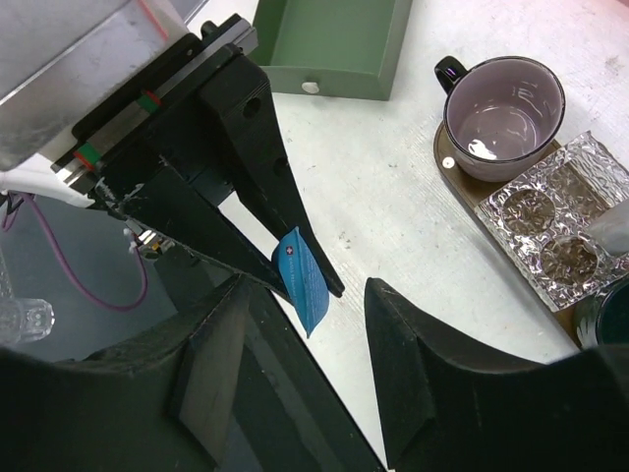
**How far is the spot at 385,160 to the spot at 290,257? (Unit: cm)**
about 32.3 cm

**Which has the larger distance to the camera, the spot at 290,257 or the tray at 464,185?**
the tray at 464,185

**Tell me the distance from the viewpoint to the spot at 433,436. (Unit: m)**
about 0.065 m

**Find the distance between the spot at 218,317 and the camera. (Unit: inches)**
about 3.9 in

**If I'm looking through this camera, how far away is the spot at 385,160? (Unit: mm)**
about 459 mm

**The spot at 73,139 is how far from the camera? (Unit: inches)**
about 4.5 in

